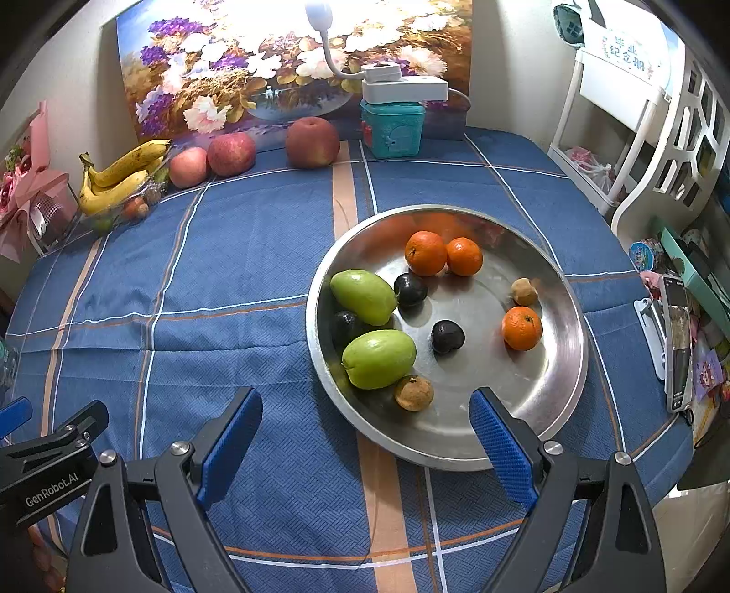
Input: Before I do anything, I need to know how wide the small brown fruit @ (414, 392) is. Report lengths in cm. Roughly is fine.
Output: 3 cm.
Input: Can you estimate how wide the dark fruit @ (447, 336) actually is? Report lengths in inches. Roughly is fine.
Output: 1 in.
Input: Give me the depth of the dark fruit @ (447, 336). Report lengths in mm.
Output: 204 mm.
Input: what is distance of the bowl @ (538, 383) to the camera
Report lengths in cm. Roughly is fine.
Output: 19 cm.
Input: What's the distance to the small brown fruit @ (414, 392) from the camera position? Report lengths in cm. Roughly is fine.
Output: 18 cm.
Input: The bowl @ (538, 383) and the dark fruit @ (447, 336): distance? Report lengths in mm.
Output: 92 mm.
